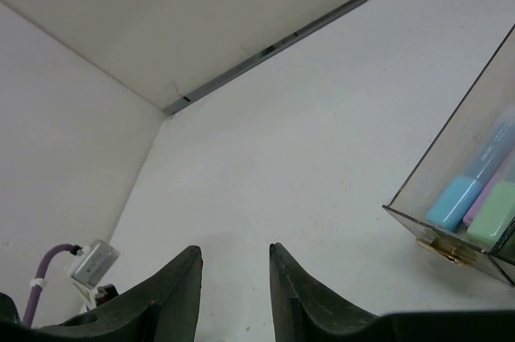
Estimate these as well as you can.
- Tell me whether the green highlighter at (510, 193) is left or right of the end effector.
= right
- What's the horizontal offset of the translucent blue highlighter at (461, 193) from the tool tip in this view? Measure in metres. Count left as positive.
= -0.171
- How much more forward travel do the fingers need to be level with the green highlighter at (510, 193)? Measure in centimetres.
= 7.2
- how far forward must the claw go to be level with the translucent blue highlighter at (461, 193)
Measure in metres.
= 0.101
